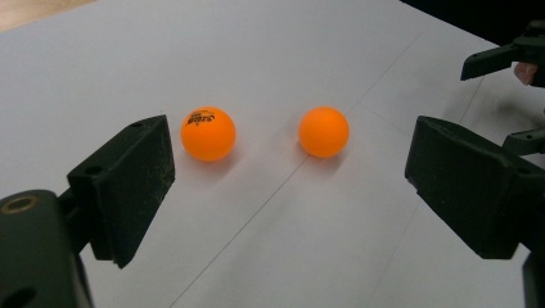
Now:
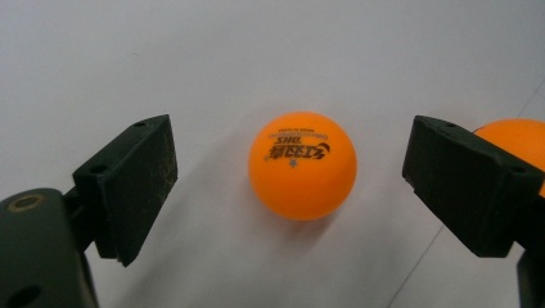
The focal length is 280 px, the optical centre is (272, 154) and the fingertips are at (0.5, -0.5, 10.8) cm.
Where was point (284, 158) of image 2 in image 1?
[193, 122]
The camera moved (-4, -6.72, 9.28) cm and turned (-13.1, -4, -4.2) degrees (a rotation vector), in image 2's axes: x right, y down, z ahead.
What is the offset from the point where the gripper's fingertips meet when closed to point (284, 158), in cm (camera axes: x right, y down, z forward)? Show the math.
Match in image 1: (193, 122)
Lens distortion: small
With the camera's turn undone = (193, 122) rotated by (13.1, 4, 4.2) degrees = (215, 50)
Parallax in y = 50 − 158 = -108 px
Pixels from centre = 50 − 154 = -104 px
Depth = (focal length × move down − pixels from centre × move ahead) ÷ parallax = (280 × (-6.72) − (-104) × 9.28) ÷ (-108) = (-1881.6 − (-965.12)) ÷ (-108) = -916.48 ÷ (-108) = 8.5 cm
Right of the camera = (x − centre x) × depth ÷ focal length = (284 − 272) × 8.5 ÷ 280 = 0.4 cm
Down from the camera = (y − centre y) × depth ÷ focal length = (158 − 154) × 8.5 ÷ 280 = 0.1 cm
Offset = (right, down, depth) − fingertips = (0.4, 0.1, 8.5) − (0.5, -0.5, 10.8) = (-0.1, 0.6, -2.3) cm
Between the fingers? yes
